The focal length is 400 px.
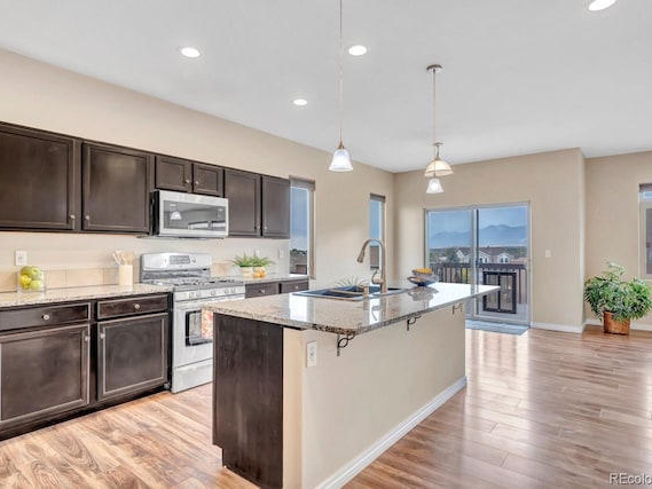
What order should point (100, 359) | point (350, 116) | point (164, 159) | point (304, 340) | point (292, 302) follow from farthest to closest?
point (350, 116)
point (164, 159)
point (100, 359)
point (292, 302)
point (304, 340)

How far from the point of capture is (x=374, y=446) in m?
2.35

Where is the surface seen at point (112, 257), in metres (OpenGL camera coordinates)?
(-1.87, -0.11, -3.50)

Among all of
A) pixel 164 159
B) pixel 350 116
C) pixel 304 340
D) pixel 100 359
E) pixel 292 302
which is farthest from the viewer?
pixel 350 116

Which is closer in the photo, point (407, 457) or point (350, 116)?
point (407, 457)

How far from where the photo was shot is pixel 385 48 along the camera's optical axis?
2.88 meters

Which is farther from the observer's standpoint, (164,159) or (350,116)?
(350,116)

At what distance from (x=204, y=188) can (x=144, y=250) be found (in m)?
0.82

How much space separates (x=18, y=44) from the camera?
2766 mm

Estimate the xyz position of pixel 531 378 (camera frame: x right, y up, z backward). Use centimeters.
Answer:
(189, -124, -378)

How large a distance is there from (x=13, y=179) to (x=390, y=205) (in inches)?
229

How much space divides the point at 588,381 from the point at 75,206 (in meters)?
4.58

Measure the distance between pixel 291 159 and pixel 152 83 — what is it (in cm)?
215

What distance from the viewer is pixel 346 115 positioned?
432cm

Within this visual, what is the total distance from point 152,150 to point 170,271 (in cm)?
116

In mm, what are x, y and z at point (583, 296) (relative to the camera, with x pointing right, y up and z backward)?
(3809, -761, -6076)

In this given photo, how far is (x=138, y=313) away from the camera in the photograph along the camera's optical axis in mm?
3112

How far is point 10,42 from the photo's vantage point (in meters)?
2.75

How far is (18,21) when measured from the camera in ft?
8.20

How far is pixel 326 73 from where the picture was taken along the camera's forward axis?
3.28 metres

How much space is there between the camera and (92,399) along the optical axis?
285 centimetres

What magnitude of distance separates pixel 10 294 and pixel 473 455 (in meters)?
3.19

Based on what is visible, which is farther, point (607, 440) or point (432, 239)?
point (432, 239)
